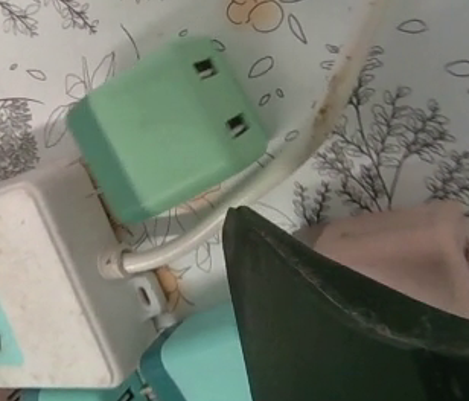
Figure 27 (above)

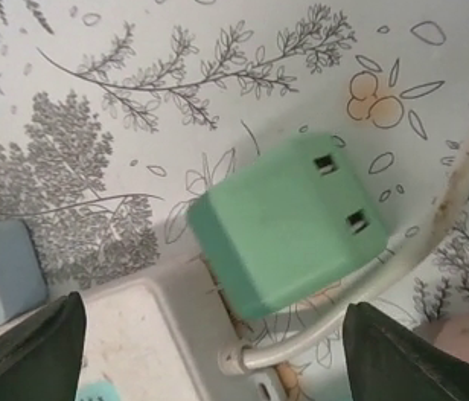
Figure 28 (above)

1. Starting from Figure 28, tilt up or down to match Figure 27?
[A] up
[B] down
B
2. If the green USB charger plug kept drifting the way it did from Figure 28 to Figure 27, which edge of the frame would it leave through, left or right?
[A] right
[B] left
B
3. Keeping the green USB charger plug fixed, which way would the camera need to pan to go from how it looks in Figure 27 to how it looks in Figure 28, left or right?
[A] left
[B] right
A
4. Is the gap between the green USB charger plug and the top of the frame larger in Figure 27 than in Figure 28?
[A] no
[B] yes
A
